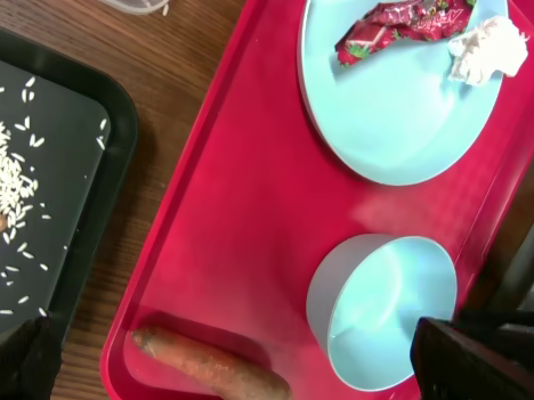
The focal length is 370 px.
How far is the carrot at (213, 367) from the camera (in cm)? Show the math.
Real size ≈ 2.4 cm
Opposite edges: (206, 386), (220, 350)
Size in the image = √((220 − 206)² + (386 − 350)²) = 39 px
Distance = focal length × real size ÷ size in the image = 370 × 2.4 ÷ 39 = 22.8 cm
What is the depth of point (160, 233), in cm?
22.2
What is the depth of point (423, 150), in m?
0.294
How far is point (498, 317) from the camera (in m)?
0.283
